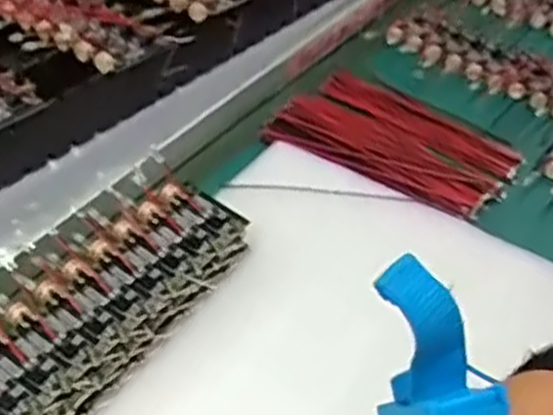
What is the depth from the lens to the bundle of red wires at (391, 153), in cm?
46.4
